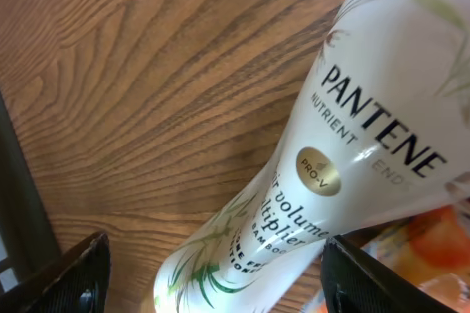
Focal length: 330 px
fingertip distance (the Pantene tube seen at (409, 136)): 6 centimetres
